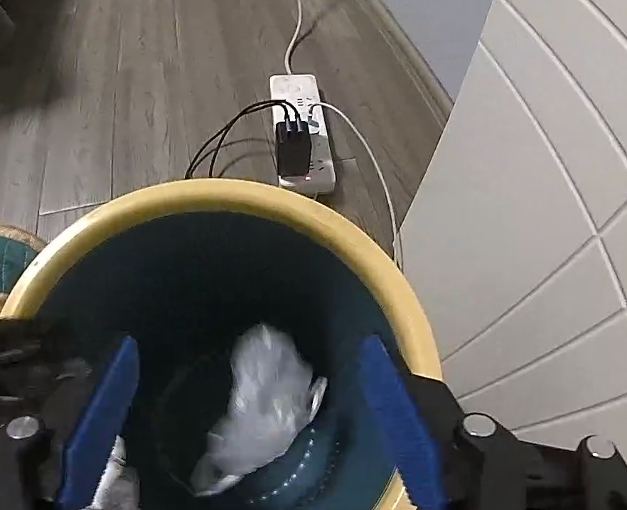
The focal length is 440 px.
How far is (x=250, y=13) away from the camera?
800mm

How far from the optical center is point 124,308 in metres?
0.298

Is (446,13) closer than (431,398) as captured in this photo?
No

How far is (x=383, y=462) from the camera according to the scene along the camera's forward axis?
231 millimetres

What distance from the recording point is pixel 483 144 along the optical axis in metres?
0.314

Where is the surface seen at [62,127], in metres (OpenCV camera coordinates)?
(-0.417, -0.214, 0.624)

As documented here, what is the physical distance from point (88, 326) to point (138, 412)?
0.402 ft

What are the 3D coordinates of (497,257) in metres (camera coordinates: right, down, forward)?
(0.144, 0.003, 0.321)

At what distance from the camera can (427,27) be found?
0.603 metres

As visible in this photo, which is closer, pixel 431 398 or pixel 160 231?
pixel 431 398

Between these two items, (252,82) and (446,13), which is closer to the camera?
(446,13)

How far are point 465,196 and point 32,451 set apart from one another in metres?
0.354

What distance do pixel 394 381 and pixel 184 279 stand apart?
0.793ft

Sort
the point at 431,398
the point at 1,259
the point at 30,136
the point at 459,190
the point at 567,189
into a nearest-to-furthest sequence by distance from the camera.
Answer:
the point at 431,398
the point at 567,189
the point at 1,259
the point at 459,190
the point at 30,136

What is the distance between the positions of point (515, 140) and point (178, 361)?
33.7cm

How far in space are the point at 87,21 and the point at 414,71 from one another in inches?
27.92

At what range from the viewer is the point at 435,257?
0.433 m

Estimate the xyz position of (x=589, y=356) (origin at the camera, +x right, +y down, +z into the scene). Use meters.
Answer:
(0.170, 0.062, 0.222)

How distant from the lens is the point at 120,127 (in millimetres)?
630

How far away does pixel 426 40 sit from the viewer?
62.0 cm

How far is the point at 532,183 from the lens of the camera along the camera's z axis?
0.264m

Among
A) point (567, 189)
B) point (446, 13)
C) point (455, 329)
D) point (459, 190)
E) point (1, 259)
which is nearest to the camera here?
point (567, 189)

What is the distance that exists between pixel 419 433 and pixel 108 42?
35.89 inches
